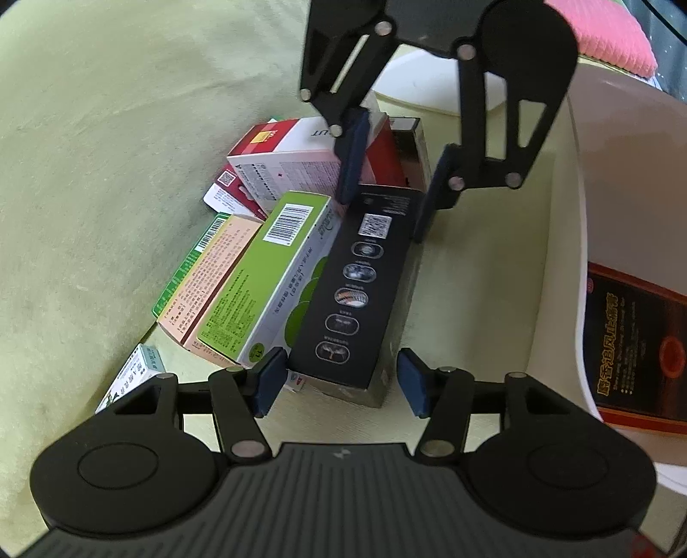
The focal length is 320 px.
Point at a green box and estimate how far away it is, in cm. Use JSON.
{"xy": [275, 275], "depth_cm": 18.7}
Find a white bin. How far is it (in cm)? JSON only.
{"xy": [580, 258], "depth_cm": 9.6}
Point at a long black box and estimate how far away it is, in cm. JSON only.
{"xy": [361, 292], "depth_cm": 16.3}
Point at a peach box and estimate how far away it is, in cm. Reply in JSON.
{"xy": [215, 279], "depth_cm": 21.1}
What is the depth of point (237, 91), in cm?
26.9
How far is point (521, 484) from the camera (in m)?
0.042
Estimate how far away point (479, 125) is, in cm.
11.6
